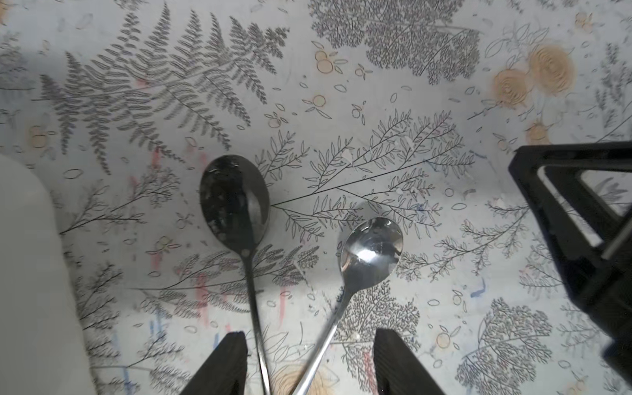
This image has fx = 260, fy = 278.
true distance the surface at (x=298, y=211) to the surface at (x=542, y=26) (cm): 24
depth to the surface at (x=542, y=26) (cm): 21
distance camera to the surface at (x=298, y=211) (cm): 17
the surface at (x=471, y=81)–the surface at (x=482, y=217) distance (cm): 9
camera-to-surface at (x=597, y=377) distance (cm): 19
the surface at (x=238, y=0) distance from viewpoint (cm): 18
distance camera to the surface at (x=98, y=200) (cm): 15
